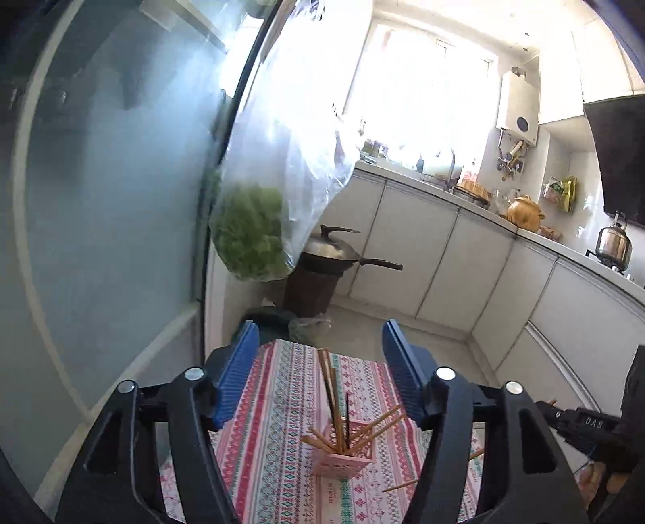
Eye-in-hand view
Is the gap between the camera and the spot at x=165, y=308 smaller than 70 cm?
Yes
